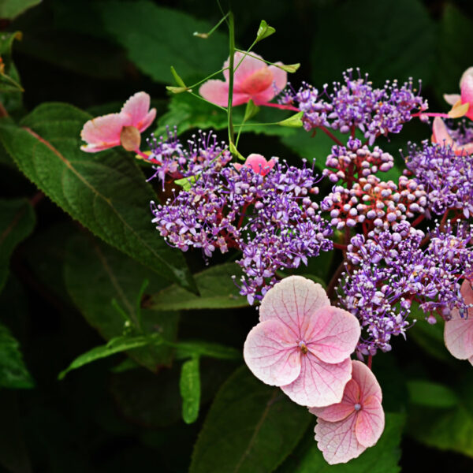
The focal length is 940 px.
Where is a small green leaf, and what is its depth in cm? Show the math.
Location: (112, 350)
Edges: (57, 376), (160, 334)
Apparent span = sqrt((160 - 57)^2 + (376 - 334)^2) = 111 px
True span ≈ 3.2 cm
Distance = focal length * true span / apparent span = 940 * 3.2 / 111 = 27.1 cm
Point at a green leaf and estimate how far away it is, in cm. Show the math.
Location: (121, 286)
Edges: (68, 242), (171, 360)
Apparent span = sqrt((171 - 68)^2 + (360 - 242)^2) = 157 px
True span ≈ 5.2 cm
Distance = focal length * true span / apparent span = 940 * 5.2 / 157 = 31.1 cm
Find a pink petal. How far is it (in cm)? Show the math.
Location: (318, 381)
Edges: (287, 394), (351, 370)
Apparent span = sqrt((351 - 287)^2 + (394 - 370)^2) = 68 px
True span ≈ 1.6 cm
Distance = focal length * true span / apparent span = 940 * 1.6 / 68 = 22.1 cm
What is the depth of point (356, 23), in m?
0.390
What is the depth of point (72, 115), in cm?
29.9
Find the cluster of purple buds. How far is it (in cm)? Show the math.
Location: (246, 215)
Edges: (153, 202), (331, 242)
Apparent span = sqrt((331 - 153)^2 + (242 - 202)^2) = 182 px
True span ≈ 4.6 cm
Distance = focal length * true span / apparent span = 940 * 4.6 / 182 = 23.8 cm
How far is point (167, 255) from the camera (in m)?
0.262
